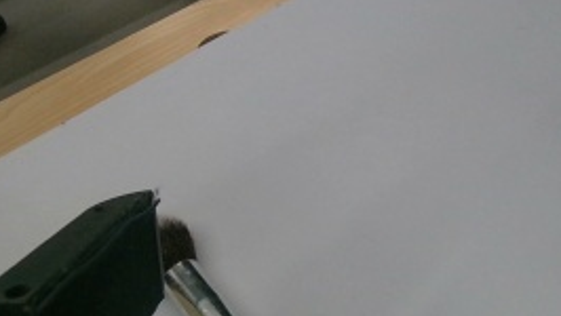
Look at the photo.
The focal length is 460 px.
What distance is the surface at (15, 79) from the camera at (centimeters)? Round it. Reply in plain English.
In this image, the depth of the surface at (15, 79) is roughly 146 cm.
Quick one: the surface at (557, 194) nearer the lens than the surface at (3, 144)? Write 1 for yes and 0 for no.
1
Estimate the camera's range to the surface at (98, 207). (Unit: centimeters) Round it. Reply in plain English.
The camera sees the surface at (98, 207) at a depth of 9 cm.
